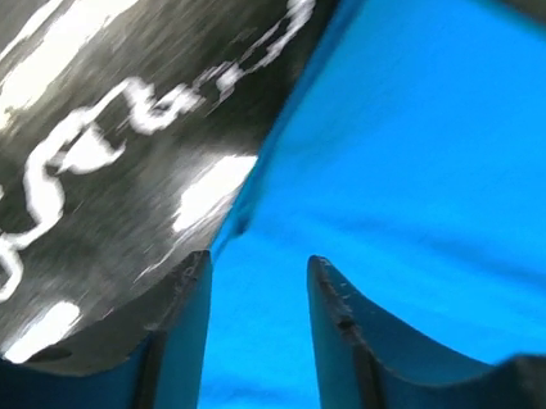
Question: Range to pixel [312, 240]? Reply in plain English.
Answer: Pixel [312, 240] lies at roughly 20.9 centimetres from the camera.

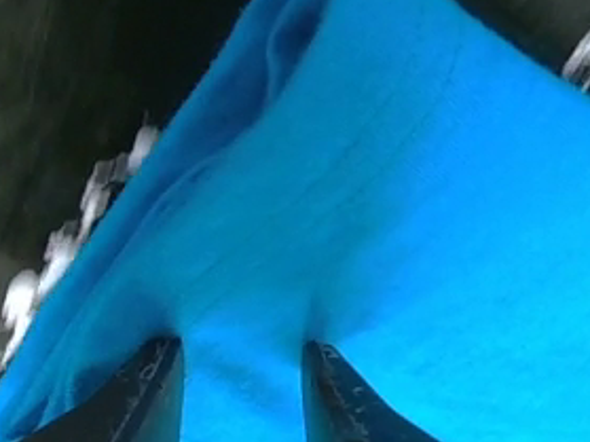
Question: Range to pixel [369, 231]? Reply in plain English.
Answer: Pixel [369, 231] lies at roughly 13.9 centimetres from the camera.

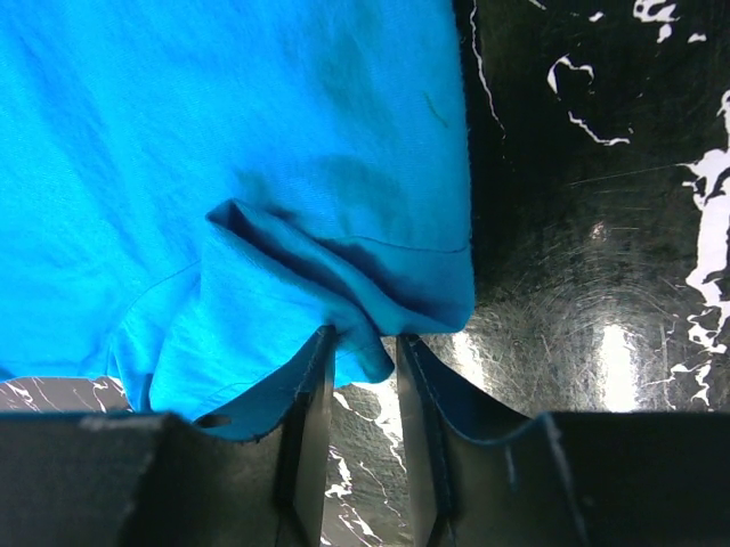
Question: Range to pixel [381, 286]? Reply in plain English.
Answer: Pixel [381, 286] lies at roughly 13.4 centimetres from the camera.

